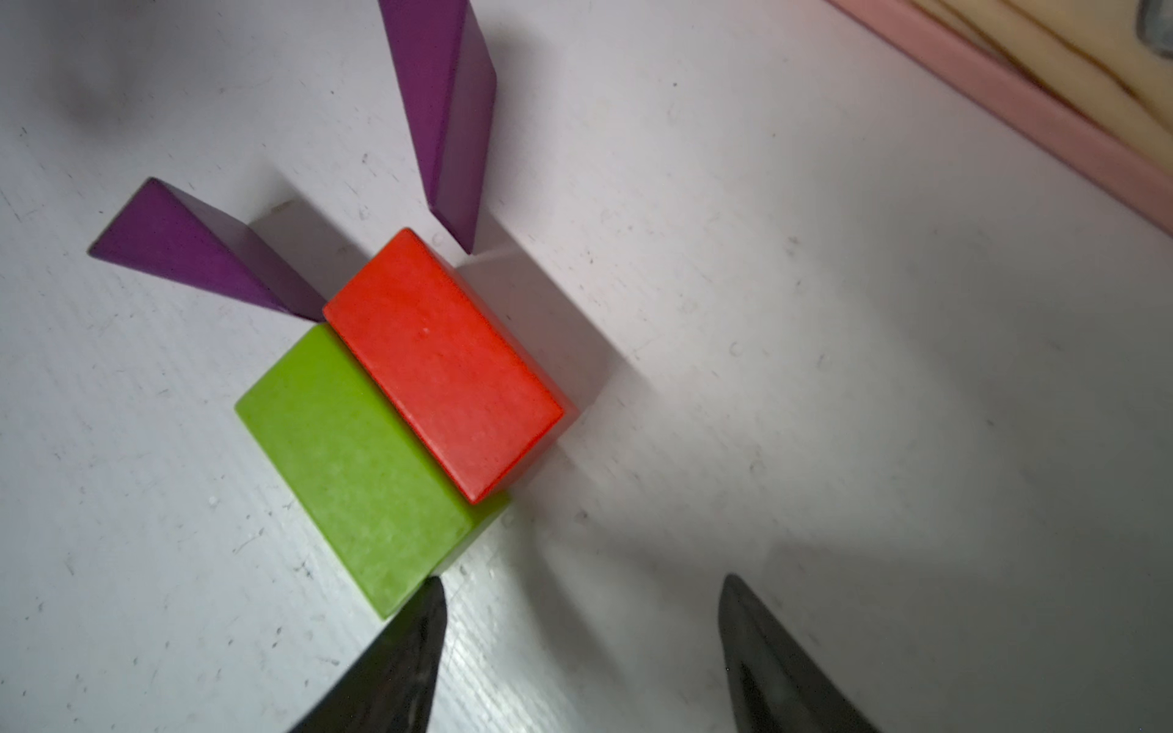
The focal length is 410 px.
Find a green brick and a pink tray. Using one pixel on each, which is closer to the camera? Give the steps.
Green brick: at (372, 487), depth: about 9.3 cm
Pink tray: at (947, 54), depth: about 11.6 cm
Compare the depths: 9.3 < 11.6
Closer to the camera: green brick
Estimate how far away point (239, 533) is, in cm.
12.5
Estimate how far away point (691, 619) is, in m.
0.111
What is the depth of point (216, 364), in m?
0.133
